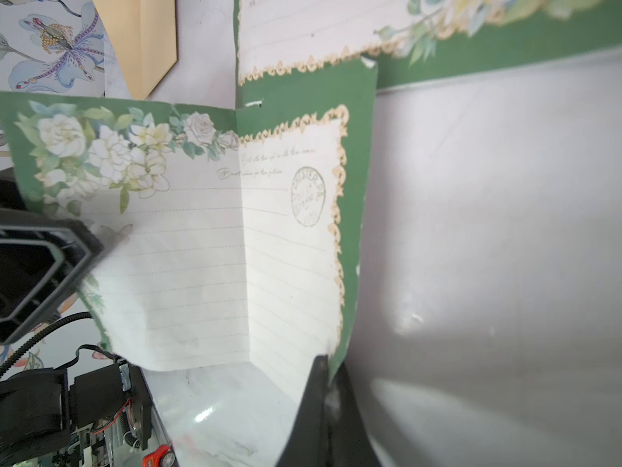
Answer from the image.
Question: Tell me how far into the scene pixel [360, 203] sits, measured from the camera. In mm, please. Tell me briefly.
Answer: Seen from the camera, pixel [360, 203] lies at a depth of 74 millimeters.

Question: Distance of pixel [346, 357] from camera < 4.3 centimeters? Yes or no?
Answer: No.

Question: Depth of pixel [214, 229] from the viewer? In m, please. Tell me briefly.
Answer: In camera coordinates, pixel [214, 229] has a depth of 0.132 meters.

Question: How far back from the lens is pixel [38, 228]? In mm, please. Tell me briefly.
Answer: From where the picture was taken, pixel [38, 228] is about 97 millimeters away.

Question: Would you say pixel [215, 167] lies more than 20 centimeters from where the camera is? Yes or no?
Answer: No.

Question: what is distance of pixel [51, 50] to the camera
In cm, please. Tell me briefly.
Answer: The distance between the lens and pixel [51, 50] is 53.2 centimeters.

